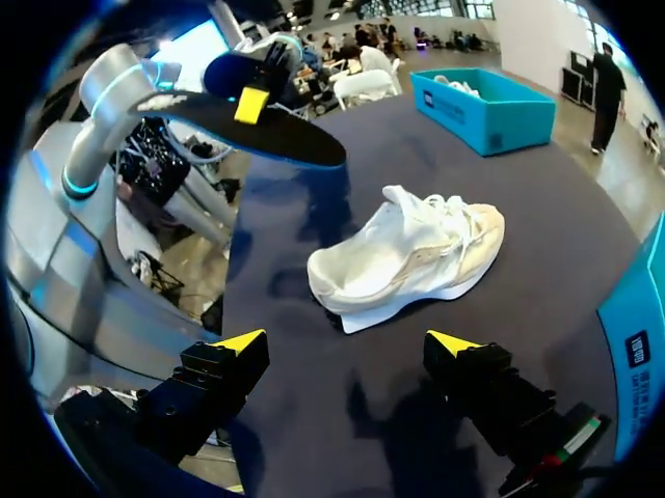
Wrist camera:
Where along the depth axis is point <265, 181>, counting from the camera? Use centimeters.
61.0 cm
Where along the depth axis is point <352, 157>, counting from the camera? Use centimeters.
53.3 cm
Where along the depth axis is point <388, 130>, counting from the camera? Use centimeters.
57.1 cm
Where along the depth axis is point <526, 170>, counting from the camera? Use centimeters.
34.4 cm
